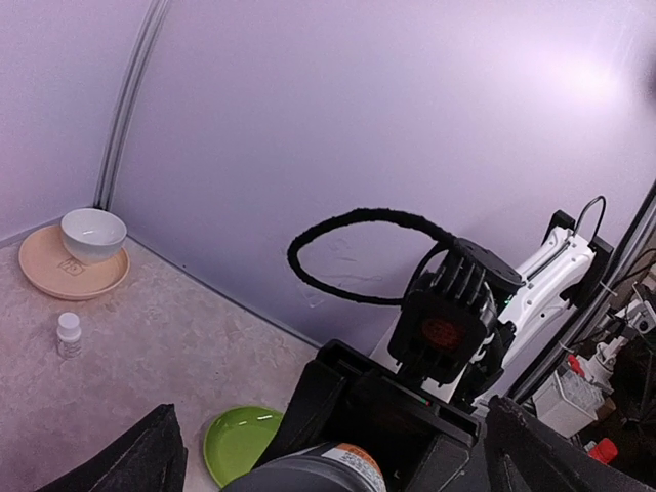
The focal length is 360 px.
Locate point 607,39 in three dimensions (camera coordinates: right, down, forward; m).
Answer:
(0.484, -0.360, 0.425)

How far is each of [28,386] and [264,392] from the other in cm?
33.4

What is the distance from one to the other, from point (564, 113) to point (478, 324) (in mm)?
563

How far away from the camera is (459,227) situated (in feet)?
1.961

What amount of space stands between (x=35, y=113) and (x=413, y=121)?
64.2 cm

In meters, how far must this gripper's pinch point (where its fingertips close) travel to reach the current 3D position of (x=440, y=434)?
0.086

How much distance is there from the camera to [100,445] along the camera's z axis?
30.7 cm

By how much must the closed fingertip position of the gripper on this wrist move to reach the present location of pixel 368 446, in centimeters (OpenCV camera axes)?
(2.0, 5.6, 7.8)

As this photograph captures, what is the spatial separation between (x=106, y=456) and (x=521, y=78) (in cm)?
65.1

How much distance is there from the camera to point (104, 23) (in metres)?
0.470

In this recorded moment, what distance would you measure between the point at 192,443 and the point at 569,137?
0.725 m

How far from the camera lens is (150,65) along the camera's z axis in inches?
24.36

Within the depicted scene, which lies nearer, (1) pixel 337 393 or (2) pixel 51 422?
(1) pixel 337 393

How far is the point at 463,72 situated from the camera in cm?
51.4

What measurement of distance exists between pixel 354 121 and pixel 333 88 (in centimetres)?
6.6

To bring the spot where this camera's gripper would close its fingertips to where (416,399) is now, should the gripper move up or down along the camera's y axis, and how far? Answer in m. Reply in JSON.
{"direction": "down", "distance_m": 0.027}

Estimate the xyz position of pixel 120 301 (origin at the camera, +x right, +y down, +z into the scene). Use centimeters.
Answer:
(-33.5, 8.9, 51.1)

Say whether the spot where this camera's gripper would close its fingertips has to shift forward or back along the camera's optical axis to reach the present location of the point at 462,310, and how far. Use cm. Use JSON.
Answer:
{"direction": "forward", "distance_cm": 2.9}

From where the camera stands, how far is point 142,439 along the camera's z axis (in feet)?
0.237

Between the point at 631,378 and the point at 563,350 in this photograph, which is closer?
the point at 563,350

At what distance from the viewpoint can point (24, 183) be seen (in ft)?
1.578

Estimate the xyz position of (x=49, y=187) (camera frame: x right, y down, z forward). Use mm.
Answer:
(-542, -115, 550)

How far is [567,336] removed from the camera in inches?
23.39

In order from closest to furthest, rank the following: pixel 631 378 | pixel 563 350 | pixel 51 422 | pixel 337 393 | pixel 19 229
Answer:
pixel 337 393, pixel 51 422, pixel 19 229, pixel 563 350, pixel 631 378

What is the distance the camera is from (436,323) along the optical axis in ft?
0.436

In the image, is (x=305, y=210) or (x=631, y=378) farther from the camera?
(x=631, y=378)

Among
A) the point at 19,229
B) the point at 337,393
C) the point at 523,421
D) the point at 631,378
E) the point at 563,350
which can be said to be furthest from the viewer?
the point at 631,378
